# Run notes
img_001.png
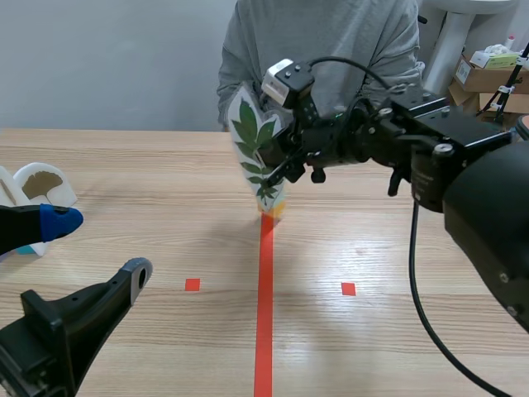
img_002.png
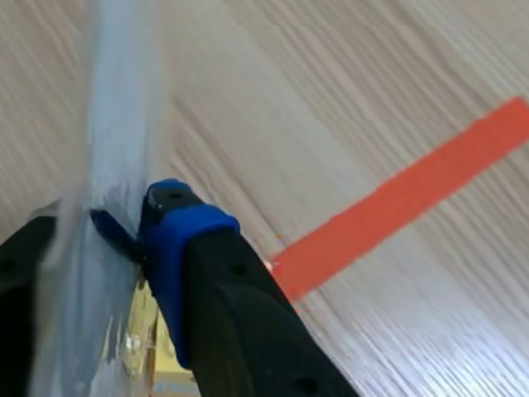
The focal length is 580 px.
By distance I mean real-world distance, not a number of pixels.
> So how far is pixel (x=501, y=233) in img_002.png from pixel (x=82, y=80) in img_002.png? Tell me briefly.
They're about 8.0 inches apart.
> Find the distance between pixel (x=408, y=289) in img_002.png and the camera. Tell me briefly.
Roughly 9.9 inches.
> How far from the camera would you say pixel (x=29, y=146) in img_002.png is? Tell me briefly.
That's 10.0 inches.
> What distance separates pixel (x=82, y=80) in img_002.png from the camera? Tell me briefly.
About 10.6 inches from the camera.
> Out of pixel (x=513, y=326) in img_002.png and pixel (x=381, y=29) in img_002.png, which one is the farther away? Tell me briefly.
Pixel (x=381, y=29) in img_002.png.
